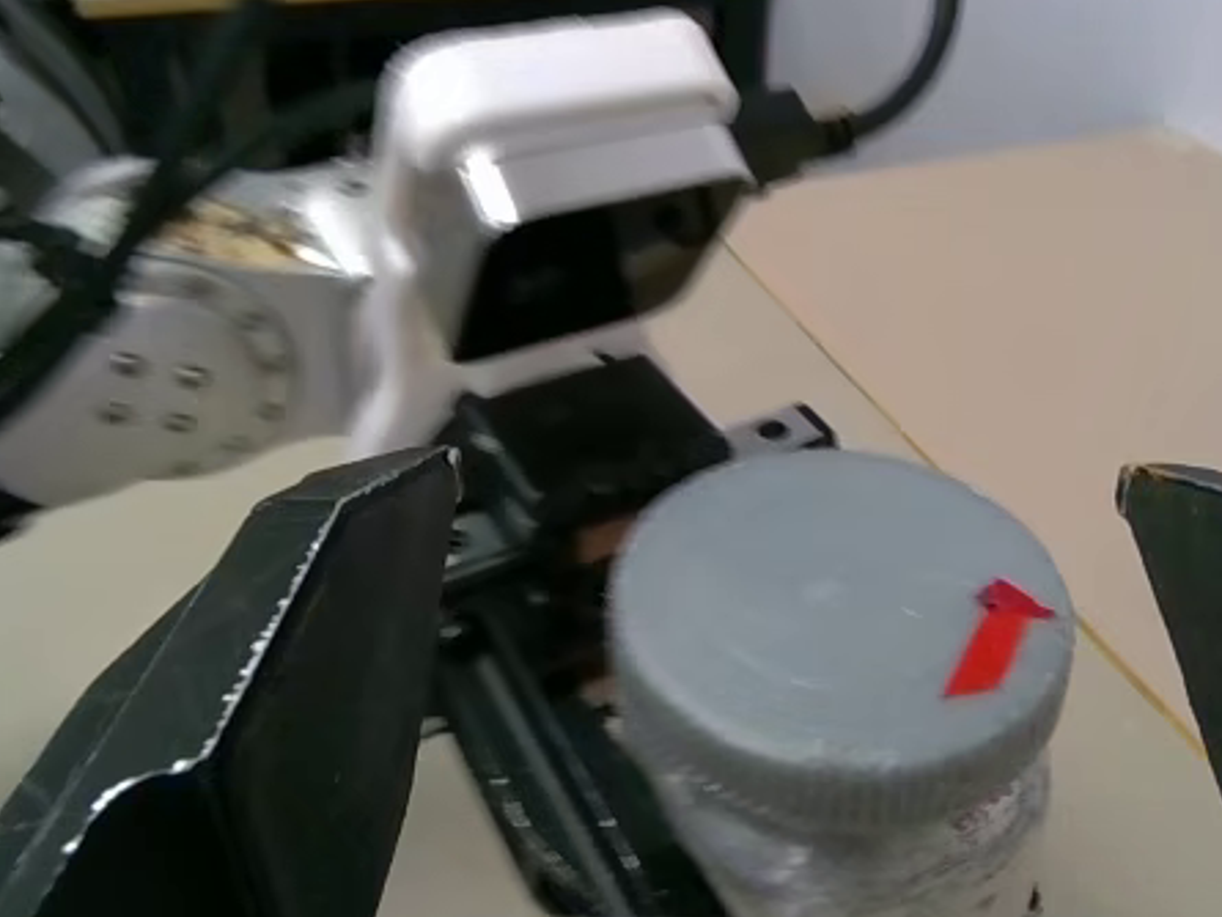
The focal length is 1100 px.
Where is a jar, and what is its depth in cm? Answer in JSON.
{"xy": [844, 632], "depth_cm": 10.5}
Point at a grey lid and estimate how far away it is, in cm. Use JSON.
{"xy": [794, 594], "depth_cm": 10.9}
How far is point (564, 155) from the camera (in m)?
0.14
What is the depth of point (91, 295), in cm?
18.0
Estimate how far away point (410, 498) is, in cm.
8.7
